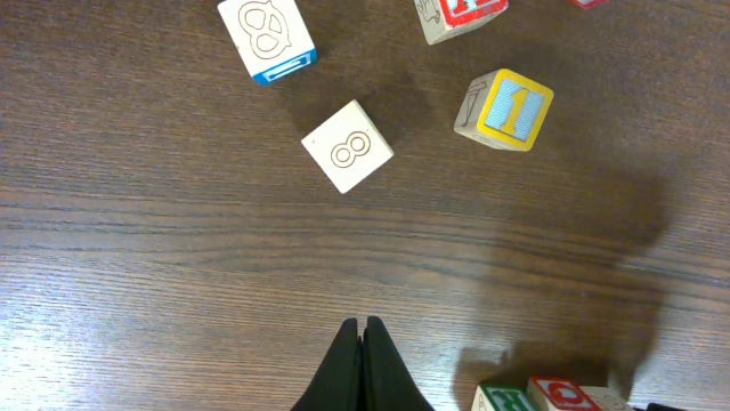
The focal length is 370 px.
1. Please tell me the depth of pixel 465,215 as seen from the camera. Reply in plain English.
The estimated depth of pixel 465,215 from the camera is 20.9 centimeters.
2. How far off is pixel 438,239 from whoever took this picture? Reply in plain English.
The distance between the lens and pixel 438,239 is 20.9 centimeters.
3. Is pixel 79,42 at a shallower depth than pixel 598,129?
Yes
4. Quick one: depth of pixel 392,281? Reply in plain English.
The camera is separated from pixel 392,281 by 21.1 centimeters.
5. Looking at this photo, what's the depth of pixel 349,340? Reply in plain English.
The distance from the camera to pixel 349,340 comes out to 7.8 centimeters.
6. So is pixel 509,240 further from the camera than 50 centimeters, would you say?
No
